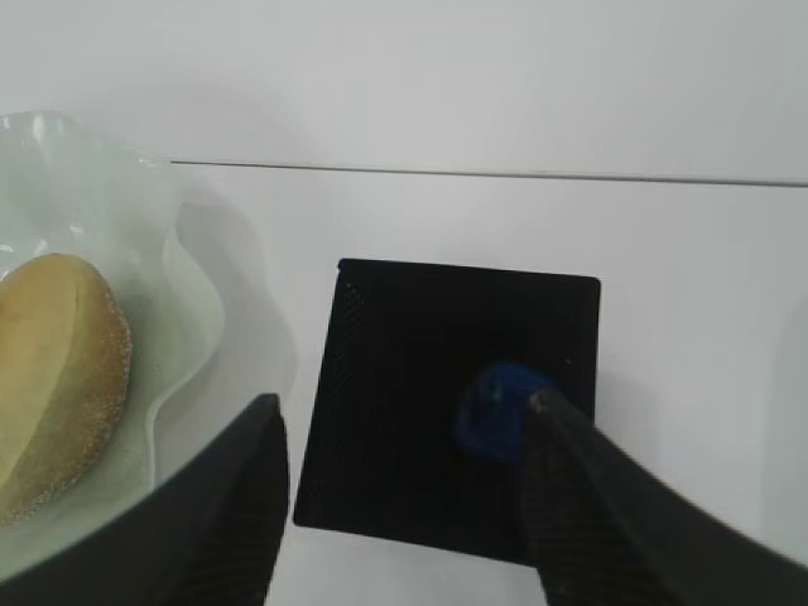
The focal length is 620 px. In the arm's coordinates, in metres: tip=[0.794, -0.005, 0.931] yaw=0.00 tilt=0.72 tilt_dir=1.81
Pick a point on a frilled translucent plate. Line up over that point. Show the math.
Frilled translucent plate: at (82, 195)
Where the gripper would land: (463, 429)
Error right in the picture ≈ -0.174 m
Error up in the picture ≈ 0.110 m
Picture right, in the arm's axes = (cos(yaw), sin(yaw)) = (cos(0.00), sin(0.00)) = (1.000, 0.000)
Picture up, in the arm's axes = (-sin(yaw), cos(yaw)) = (0.000, 1.000)
Move = error right × picture right + error up × picture up = -0.174 × (1.000, 0.000) + 0.110 × (0.000, 1.000) = (-0.174, 0.110) m
Target = tip + move = (0.794, -0.005) + (-0.174, 0.110) = (0.620, 0.105) m
Distance to move = √((-0.174)² + 0.110²) = 0.206 m
Lined up before the move (within 0.02 m)? 0.206 ≥ 0.02, so no
